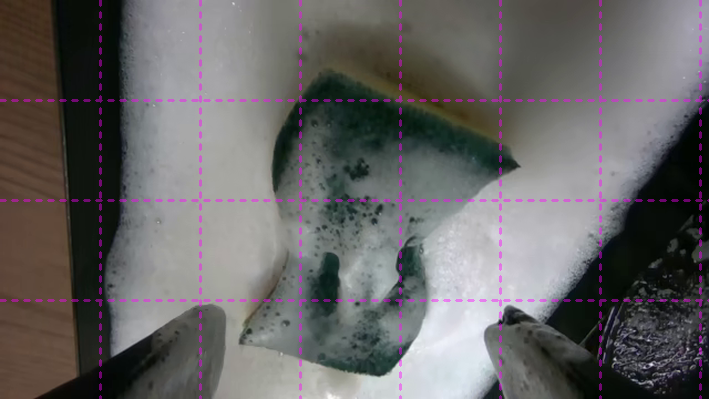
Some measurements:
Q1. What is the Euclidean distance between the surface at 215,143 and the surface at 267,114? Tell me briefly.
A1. I'd say 23 mm.

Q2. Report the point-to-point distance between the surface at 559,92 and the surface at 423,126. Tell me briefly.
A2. Roughly 50 mm in a straight line.

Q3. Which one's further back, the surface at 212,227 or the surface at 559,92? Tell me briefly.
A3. The surface at 212,227 lies farther out.

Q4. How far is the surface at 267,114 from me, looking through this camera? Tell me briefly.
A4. I'd estimate 131 mm.

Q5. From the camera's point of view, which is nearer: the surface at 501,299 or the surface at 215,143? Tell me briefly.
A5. Should be the surface at 215,143.

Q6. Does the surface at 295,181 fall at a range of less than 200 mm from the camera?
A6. Yep

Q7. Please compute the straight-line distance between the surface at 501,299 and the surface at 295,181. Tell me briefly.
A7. Roughly 109 mm in a straight line.

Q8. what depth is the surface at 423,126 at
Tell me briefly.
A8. The surface at 423,126 sits about 115 mm away.

